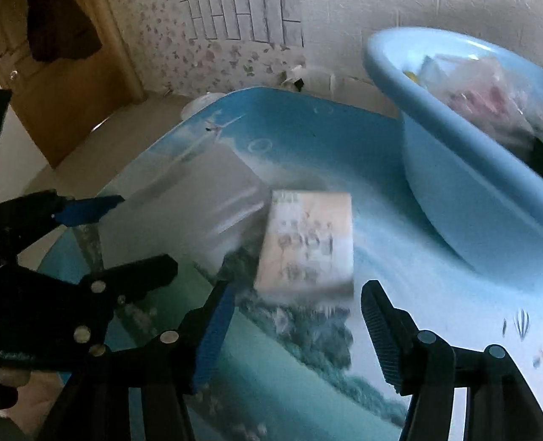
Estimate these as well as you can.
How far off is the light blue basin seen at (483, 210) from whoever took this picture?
0.077 metres
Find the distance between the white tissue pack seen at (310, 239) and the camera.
0.128 metres
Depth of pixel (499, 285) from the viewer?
0.106 metres
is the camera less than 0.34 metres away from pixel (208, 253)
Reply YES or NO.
YES
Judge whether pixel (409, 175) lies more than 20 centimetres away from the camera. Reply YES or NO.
NO
